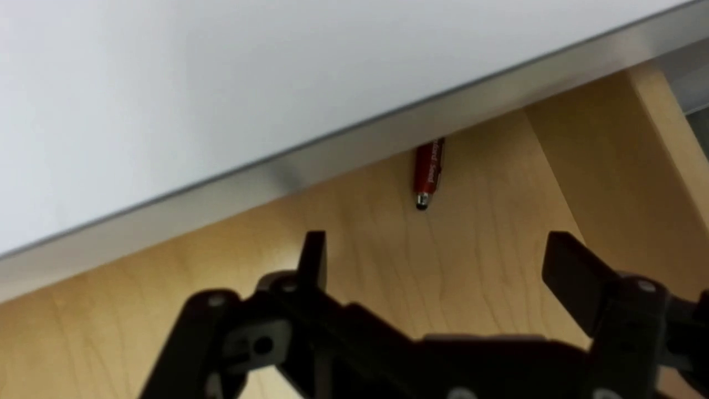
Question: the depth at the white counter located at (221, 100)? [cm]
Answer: about 7.6 cm

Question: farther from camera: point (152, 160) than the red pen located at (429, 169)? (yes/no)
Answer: no

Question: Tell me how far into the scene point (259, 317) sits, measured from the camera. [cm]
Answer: about 11.1 cm

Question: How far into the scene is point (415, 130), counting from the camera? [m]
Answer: about 0.094 m

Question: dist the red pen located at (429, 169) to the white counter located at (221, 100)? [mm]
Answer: about 154 mm

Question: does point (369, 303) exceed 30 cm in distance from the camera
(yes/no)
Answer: no

